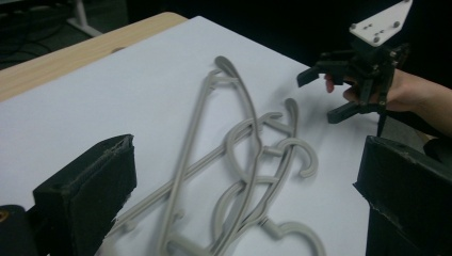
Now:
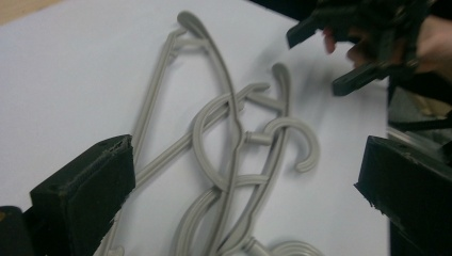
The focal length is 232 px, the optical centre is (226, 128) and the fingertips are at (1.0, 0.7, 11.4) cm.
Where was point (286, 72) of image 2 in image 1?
[295, 105]
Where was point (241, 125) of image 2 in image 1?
[261, 141]
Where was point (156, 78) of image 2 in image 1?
[200, 104]
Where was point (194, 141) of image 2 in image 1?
[227, 149]
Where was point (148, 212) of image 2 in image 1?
[195, 194]
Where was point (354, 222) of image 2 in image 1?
[343, 215]
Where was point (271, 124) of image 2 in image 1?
[282, 142]
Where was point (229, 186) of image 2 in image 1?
[252, 180]
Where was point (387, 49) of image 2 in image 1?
[367, 92]
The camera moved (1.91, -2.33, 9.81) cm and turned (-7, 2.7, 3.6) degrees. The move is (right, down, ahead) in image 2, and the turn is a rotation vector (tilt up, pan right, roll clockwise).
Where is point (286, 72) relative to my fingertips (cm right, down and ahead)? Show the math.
In image 1: (295, 105)
Lens distortion: small
Corrected for the turn = (295, 105) rotated by (7, -2.7, -3.6) degrees = (282, 72)
Parallax in x = 282 - 286 = -4 px, too small to triangulate
Depth by eye ≈ 31.7 cm
Right of the camera = (x - centre x) * depth / focal length = (286 - 226) * 31.7 / 232 = 8.2 cm
Down from the camera = (y - centre y) * depth / focal length = (72 - 128) * 31.7 / 232 = -7.7 cm
Offset = (right, down, depth) - fingertips = (8.2, -7.7, 31.7) - (1.0, 0.7, 11.4) = (7.2, -8.4, 20.3) cm
If I closed now, would that point be between the fingertips? no
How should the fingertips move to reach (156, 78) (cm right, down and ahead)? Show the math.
In image 1: (200, 104)
Lens distortion: small
Corrected for the turn = (200, 104) rotated by (7, -2.7, -3.6) degrees = (186, 77)
Parallax in x = 186 - 156 = 30 px
Pixels from centre = 186 - 226 = -40 px
Depth = (focal length * move right - pixels from centre * move ahead) / parallax = (232 * 1.91 - (-40) * 9.81) / 30 = (443.12 - (-392.4)) / 30 = 835.52 / 30 = 27.9 cm
Right of the camera = (x - centre x) * depth / focal length = (156 - 226) * 27.9 / 232 = -8.4 cm
Down from the camera = (y - centre y) * depth / focal length = (78 - 128) * 27.9 / 232 = -6.0 cm
Offset = (right, down, depth) - fingertips = (-8.4, -6.0, 27.9) - (1.0, 0.7, 11.4) = (-9.4, -6.7, 16.5) cm
If I closed now, would that point be between the fingertips? no
